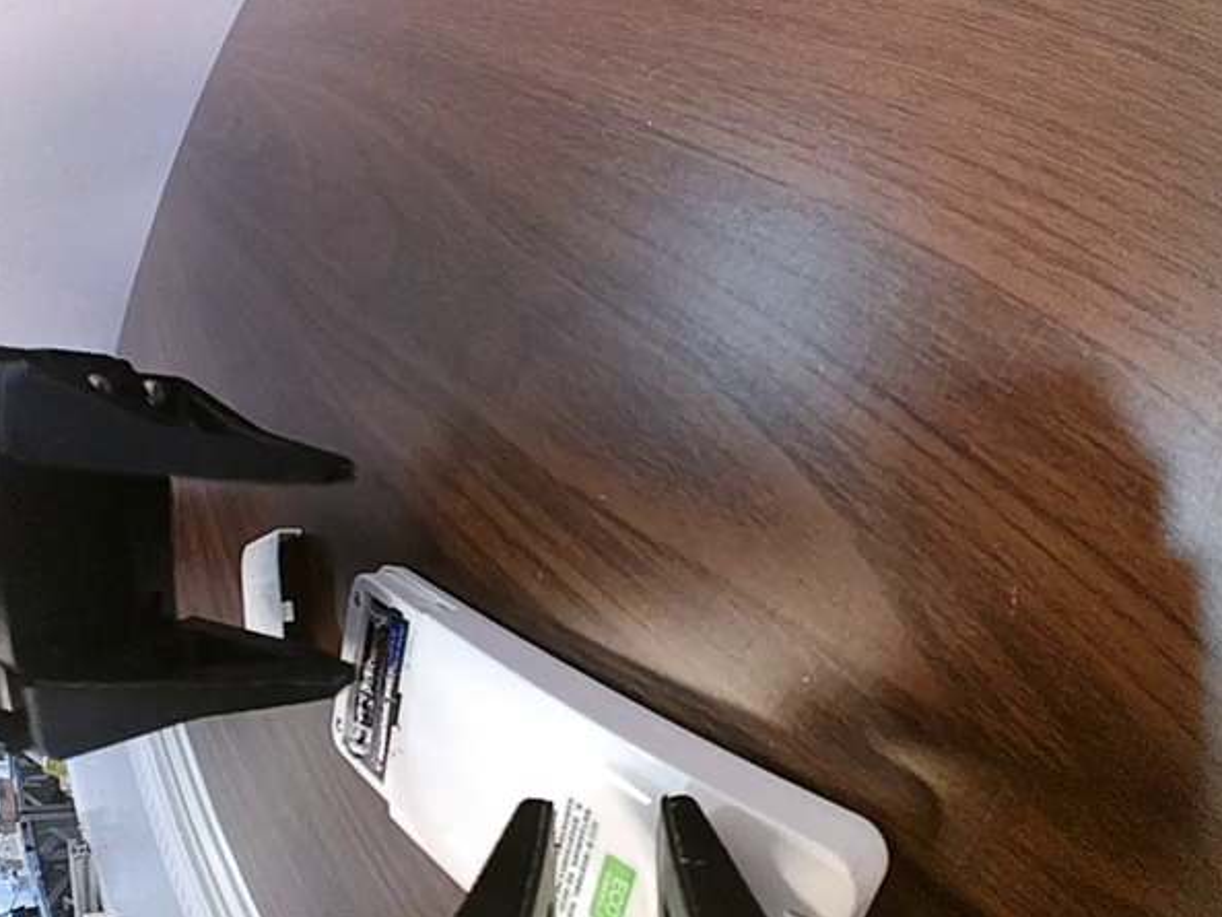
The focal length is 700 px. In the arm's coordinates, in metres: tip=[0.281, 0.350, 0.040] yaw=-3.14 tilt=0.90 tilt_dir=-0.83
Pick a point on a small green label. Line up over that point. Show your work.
Small green label: at (615, 887)
Where the gripper would land: (646, 814)
Error right in the image ≈ -0.007 m
Error up in the image ≈ -0.015 m
Image right, in the arm's axes = (cos(yaw), sin(yaw)) = (cos(-3.14), sin(-3.14)) = (-1.000, -0.002)
Image up, in the arm's axes = (-sin(yaw), cos(yaw)) = (0.002, -1.000)
Move = error right * image right + error up * image up = -0.007 * (-1.000, -0.002) + (-0.015) * (0.002, -1.000) = (0.007, 0.015) m
Target = tip + move = (0.281, 0.350) + (0.007, 0.015) = (0.288, 0.365) m
Length of the move = sqrt(0.007^2 + 0.015^2) = 0.017 m
Lined up before moving (within 0.02 m)? 0.017 < 0.02, so yes
